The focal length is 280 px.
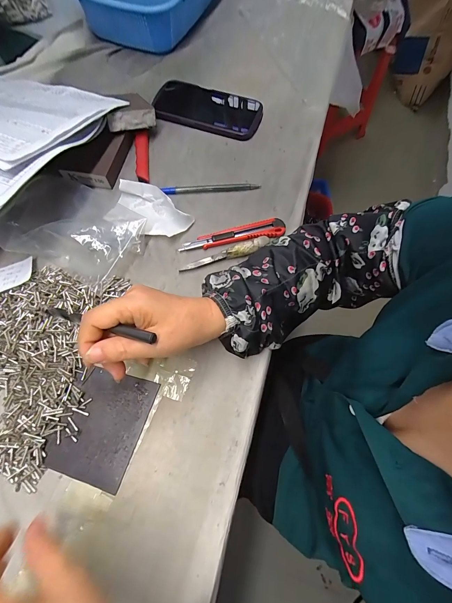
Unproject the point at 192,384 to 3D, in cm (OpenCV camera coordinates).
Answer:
(-3.6, 9.0, 30.2)

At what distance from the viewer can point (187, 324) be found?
237 millimetres

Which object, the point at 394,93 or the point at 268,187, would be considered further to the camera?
the point at 394,93

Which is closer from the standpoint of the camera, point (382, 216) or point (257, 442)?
point (382, 216)

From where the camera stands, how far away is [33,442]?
0.905 feet

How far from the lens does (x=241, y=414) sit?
290 mm

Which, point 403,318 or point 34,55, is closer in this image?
point 403,318

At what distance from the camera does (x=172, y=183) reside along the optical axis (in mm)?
399

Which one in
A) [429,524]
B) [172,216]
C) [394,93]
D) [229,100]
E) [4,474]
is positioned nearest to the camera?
[429,524]

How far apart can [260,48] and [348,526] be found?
0.667 meters

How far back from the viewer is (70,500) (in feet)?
0.862

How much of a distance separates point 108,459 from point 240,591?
81.2cm

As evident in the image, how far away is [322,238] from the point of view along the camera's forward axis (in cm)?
29.5

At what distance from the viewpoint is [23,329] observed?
30.5 centimetres

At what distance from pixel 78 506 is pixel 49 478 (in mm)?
40

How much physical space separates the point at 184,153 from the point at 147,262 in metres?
0.180

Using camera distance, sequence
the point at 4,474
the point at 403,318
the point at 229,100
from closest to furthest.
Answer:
the point at 403,318 < the point at 4,474 < the point at 229,100

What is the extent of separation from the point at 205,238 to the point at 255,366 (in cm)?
17.0

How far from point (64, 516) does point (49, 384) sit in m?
0.122

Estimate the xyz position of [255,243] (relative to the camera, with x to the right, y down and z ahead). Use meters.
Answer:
(0.036, -0.072, 0.346)

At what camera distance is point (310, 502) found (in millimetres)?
356

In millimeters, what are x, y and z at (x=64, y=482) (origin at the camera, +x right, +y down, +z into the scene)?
(-154, 173, 268)

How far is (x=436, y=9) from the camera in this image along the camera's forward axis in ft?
4.168
